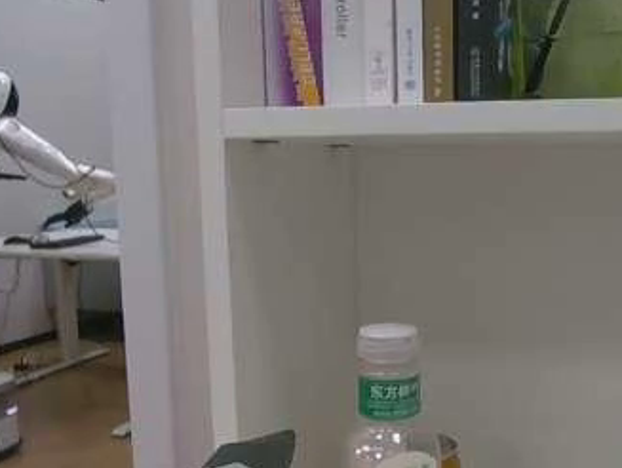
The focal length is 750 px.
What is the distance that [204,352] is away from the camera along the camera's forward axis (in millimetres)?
807

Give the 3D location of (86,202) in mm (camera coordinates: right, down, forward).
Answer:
(-874, -120, 3146)

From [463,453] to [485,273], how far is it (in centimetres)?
17.5

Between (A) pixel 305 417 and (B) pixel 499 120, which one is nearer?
(B) pixel 499 120

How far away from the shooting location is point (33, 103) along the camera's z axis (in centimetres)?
478.4

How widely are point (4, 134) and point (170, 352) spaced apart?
2.418m

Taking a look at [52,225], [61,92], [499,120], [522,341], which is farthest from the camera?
[61,92]

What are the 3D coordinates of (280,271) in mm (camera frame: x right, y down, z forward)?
(-21, 28, 560)

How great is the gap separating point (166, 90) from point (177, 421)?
13.59 inches

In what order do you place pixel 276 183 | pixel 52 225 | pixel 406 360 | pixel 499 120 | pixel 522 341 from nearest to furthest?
pixel 499 120, pixel 406 360, pixel 276 183, pixel 522 341, pixel 52 225

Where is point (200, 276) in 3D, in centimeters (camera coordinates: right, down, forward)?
(-11.1, 4.5, 79.9)

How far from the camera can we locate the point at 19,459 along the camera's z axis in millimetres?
2898

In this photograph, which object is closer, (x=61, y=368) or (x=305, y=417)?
(x=305, y=417)

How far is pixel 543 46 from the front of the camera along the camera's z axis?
1.683ft

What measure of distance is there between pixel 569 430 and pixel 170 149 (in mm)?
481

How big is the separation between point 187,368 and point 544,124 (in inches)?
20.53

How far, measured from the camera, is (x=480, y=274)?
0.668 metres

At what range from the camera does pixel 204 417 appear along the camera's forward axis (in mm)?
813

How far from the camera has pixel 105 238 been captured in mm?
3402

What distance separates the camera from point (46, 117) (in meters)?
4.858

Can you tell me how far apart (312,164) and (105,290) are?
14.187 feet

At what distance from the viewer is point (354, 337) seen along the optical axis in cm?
71.2

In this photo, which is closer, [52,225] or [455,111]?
[455,111]
